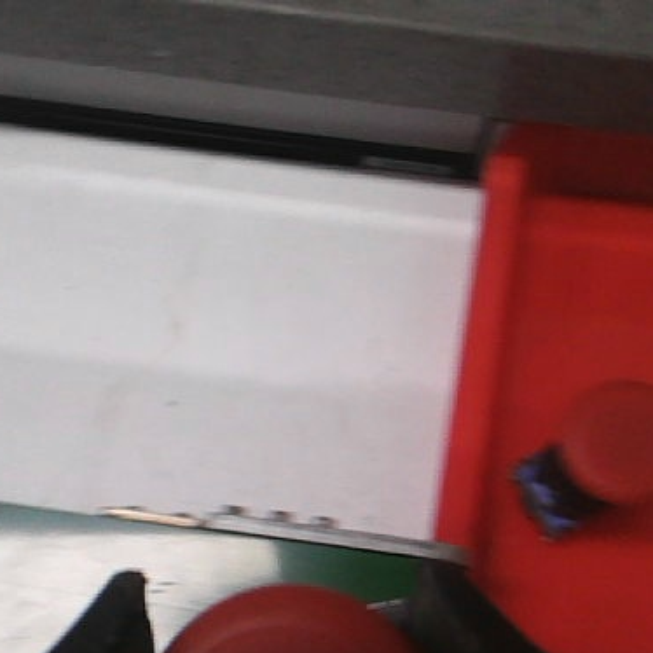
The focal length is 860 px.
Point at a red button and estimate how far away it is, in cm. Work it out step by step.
Location: (625, 432)
Edge pixels: (625, 381), (625, 503)
Apparent size = 503 - 381 = 122 px
Real size ~ 3.7 cm
Depth = focal length * real size / apparent size = 860 * 3.7 / 122 = 26.1 cm
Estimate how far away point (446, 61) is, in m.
0.30
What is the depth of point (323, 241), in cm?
36.9
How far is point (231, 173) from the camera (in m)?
0.38
